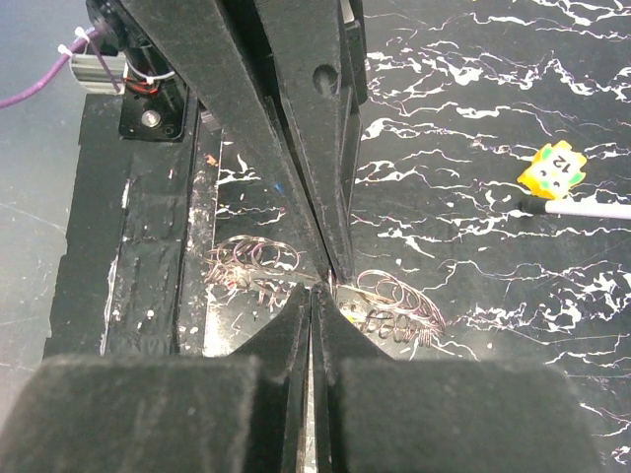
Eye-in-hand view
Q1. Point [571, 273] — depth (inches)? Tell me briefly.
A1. Roughly 16.5 inches.

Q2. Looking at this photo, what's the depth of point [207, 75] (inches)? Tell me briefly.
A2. Estimated at 4.4 inches.

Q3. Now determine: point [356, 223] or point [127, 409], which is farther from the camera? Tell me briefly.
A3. Point [356, 223] is further away.

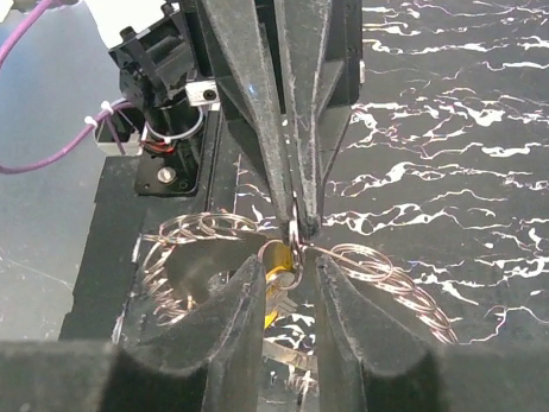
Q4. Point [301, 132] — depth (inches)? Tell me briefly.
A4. Roughly 5.7 inches.

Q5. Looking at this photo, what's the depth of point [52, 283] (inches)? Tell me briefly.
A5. Estimated at 18.4 inches.

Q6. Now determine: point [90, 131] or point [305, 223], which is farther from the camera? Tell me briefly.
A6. Point [90, 131] is further away.

